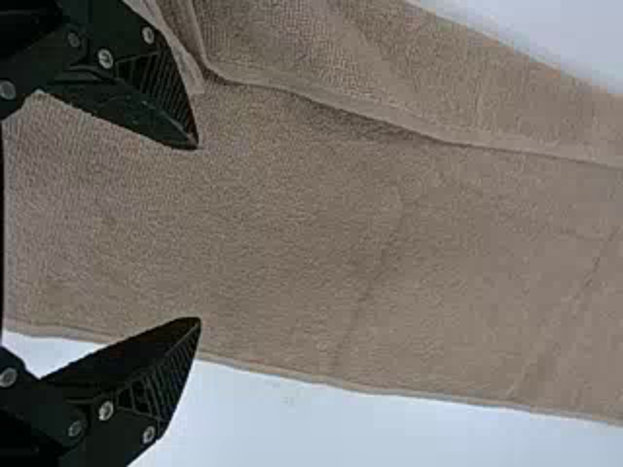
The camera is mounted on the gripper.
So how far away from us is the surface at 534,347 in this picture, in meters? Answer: From the lens, the surface at 534,347 is about 0.365 meters away.
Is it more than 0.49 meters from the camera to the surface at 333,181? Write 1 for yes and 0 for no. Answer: 0
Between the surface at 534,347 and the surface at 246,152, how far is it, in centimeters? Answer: The segment joining the surface at 246,152 and the surface at 534,347 has a length of 30.6 centimeters.
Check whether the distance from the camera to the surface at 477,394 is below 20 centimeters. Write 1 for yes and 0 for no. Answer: 0
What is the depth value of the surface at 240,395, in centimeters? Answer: Measured from the camera, the surface at 240,395 is 31.1 centimeters away.
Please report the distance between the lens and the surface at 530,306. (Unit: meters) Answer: The z-distance from the camera to the surface at 530,306 is 0.344 meters.
